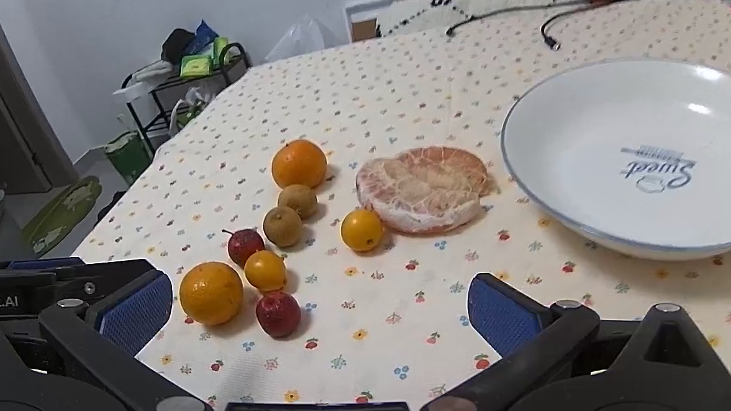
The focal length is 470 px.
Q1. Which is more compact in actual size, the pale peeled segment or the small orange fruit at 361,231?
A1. small orange fruit

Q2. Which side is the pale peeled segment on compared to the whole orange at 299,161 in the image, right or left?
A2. right

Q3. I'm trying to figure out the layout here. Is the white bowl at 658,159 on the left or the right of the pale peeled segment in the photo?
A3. right

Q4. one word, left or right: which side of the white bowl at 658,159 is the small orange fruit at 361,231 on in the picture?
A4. left

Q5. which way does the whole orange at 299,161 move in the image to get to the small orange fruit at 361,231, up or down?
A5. down

